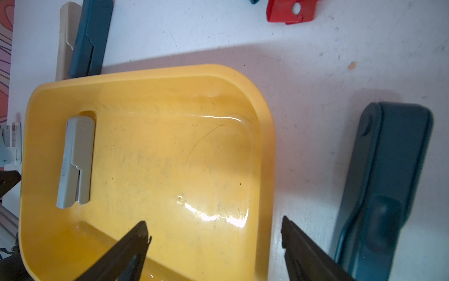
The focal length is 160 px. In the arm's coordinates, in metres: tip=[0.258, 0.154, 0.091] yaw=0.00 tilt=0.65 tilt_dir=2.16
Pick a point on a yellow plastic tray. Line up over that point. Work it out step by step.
Yellow plastic tray: at (183, 161)
Where the gripper would land: (249, 196)
Offset right in the picture ≈ -0.084 m
Offset up in the picture ≈ 0.032 m
Picture right, in the arm's axes = (cos(yaw), sin(yaw)) = (cos(0.00), sin(0.00)) = (1.000, 0.000)
Picture up, in the arm's axes = (-sin(yaw), cos(yaw)) = (0.000, 1.000)
Move = offset right × picture right + offset up × picture up = -0.084 × (1.000, 0.000) + 0.032 × (0.000, 1.000) = (-0.084, 0.032) m
Target = tip + move = (0.258, 0.154) + (-0.084, 0.032) = (0.174, 0.186) m
Length of the move = √((-0.084)² + 0.032²) = 0.090 m
Already lined up (within 0.02 m)? 0.090 ≥ 0.02, so no
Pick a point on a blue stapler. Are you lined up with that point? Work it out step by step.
Blue stapler: at (86, 62)
Where the gripper would land: (249, 196)
Offset right in the picture ≈ -0.264 m
Offset up in the picture ≈ 0.179 m
Picture right, in the arm's axes = (cos(yaw), sin(yaw)) = (cos(0.00), sin(0.00)) = (1.000, 0.000)
Picture up, in the arm's axes = (-sin(yaw), cos(yaw)) = (0.000, 1.000)
Move = offset right × picture right + offset up × picture up = -0.264 × (1.000, 0.000) + 0.179 × (0.000, 1.000) = (-0.264, 0.179) m
Target = tip + move = (0.258, 0.154) + (-0.264, 0.179) = (-0.006, 0.333) m
Length of the move = √((-0.264)² + 0.179²) = 0.319 m
Lined up (within 0.02 m)? 0.319 ≥ 0.02, so no
